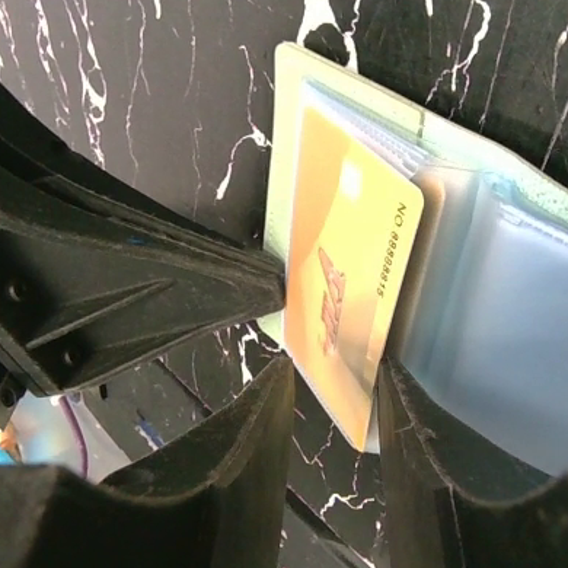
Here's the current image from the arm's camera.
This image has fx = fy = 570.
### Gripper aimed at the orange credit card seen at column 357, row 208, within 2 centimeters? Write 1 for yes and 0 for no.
0

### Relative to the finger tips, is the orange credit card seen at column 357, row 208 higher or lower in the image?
higher

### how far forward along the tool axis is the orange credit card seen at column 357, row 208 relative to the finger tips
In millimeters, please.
24 millimeters

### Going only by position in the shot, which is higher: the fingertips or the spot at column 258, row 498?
the fingertips

